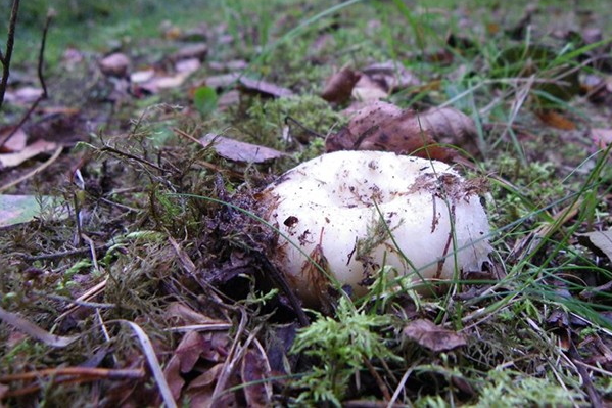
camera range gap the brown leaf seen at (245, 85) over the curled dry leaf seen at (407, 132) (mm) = 117
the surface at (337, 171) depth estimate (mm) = 307
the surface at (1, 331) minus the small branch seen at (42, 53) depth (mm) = -122
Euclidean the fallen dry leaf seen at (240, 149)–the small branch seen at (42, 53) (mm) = 132
